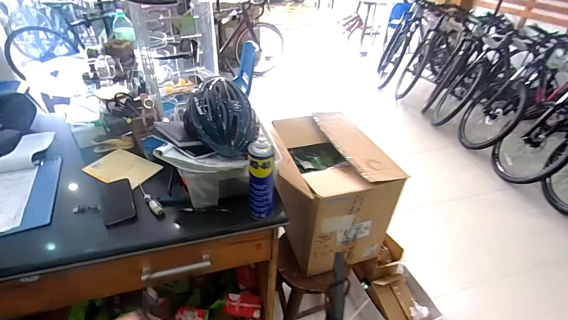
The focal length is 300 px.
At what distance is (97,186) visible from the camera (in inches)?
35.85

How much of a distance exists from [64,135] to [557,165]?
9.838 feet

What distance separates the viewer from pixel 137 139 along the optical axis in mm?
1084

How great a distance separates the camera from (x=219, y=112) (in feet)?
2.712

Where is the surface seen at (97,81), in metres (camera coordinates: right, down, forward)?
(-1.385, -0.581, 2.248)

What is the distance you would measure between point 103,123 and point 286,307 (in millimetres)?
1103

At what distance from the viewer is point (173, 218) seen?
0.845 metres

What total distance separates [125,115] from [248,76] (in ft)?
5.628

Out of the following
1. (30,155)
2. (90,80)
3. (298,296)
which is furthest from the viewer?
(90,80)

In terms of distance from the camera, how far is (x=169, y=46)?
3.927 ft

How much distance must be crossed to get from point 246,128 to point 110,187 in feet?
1.462

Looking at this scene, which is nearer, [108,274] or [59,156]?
[108,274]

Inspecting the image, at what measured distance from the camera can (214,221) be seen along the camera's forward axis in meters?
0.854

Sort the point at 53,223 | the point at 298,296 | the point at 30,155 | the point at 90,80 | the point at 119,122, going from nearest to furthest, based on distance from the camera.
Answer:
1. the point at 53,223
2. the point at 30,155
3. the point at 119,122
4. the point at 298,296
5. the point at 90,80

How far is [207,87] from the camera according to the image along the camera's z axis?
0.879m

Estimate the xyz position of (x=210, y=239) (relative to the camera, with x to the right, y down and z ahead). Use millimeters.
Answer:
(-211, 227, 869)

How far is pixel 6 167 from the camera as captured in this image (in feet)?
3.137

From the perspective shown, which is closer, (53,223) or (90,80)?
(53,223)

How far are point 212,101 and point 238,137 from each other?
0.123 metres

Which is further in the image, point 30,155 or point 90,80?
point 90,80

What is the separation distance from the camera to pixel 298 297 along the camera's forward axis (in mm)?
1311

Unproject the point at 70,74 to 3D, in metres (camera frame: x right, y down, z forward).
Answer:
(-1.676, -0.669, 2.379)

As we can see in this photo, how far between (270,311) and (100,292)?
62.6 centimetres
